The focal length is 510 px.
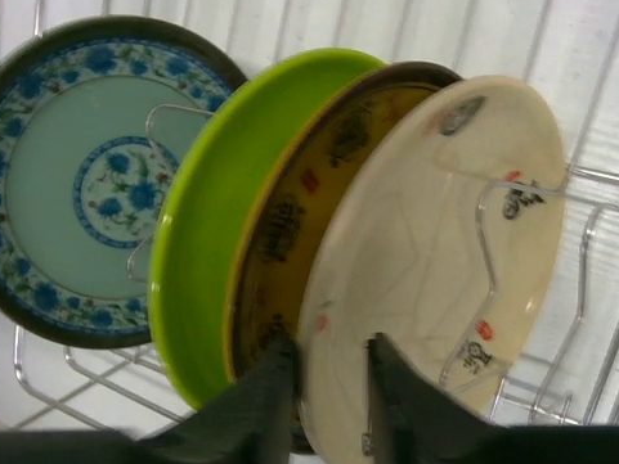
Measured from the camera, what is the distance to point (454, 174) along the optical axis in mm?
171

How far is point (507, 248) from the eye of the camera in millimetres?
206

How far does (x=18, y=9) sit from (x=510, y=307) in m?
0.374

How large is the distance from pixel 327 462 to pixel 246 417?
3.07 inches

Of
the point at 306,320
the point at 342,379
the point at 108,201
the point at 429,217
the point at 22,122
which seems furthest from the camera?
the point at 108,201

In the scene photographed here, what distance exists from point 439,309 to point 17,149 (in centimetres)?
17.2

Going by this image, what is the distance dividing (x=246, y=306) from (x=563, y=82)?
17.9 cm

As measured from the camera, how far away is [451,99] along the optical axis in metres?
0.142

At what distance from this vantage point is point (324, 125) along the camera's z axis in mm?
147

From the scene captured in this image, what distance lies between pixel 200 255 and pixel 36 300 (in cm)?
10.6

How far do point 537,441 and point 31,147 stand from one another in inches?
8.51

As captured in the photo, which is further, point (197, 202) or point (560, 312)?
point (560, 312)

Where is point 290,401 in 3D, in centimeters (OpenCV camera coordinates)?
(-0.4, 3.9, 11.5)

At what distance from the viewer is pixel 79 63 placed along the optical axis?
20.4cm

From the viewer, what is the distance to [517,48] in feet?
0.769

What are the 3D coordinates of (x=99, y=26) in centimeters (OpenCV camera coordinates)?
(-8.0, -7.8, 20.2)

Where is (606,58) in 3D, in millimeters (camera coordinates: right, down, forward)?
(131, -76, 219)

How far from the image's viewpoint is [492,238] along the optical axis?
0.199 m

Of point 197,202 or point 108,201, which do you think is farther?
point 108,201

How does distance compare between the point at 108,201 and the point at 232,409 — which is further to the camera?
the point at 108,201

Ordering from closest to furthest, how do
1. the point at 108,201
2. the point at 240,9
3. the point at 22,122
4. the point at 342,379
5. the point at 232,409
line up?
the point at 232,409
the point at 342,379
the point at 22,122
the point at 108,201
the point at 240,9

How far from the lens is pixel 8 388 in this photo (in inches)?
16.15

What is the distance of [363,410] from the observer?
16.1 cm
